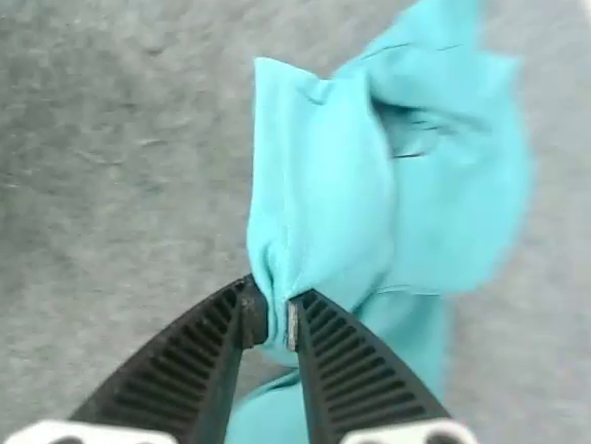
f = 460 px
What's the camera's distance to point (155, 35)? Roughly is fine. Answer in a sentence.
Along the camera's viewing axis, point (155, 35) is 26 cm out.
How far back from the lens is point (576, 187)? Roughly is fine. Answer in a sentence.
Point (576, 187) appears at a camera distance of 36 cm.
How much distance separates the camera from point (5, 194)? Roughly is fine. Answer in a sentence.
The depth at point (5, 194) is 24 cm.
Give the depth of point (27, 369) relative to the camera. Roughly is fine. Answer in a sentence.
The distance from the camera to point (27, 369) is 25 cm.
